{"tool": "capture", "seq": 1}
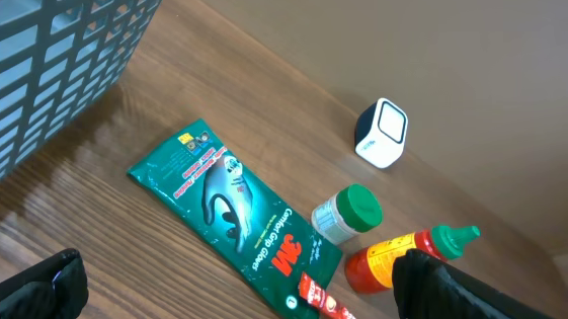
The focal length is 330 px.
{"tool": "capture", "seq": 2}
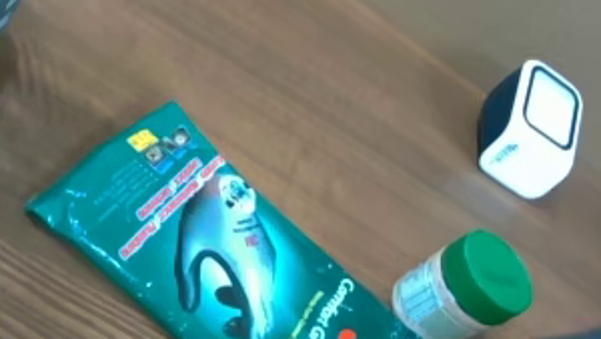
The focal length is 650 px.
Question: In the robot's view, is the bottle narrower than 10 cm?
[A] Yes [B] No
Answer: A

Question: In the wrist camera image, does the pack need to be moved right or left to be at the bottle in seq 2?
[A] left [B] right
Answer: B

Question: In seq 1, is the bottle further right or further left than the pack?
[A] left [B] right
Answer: B

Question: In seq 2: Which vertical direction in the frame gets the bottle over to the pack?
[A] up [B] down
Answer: A

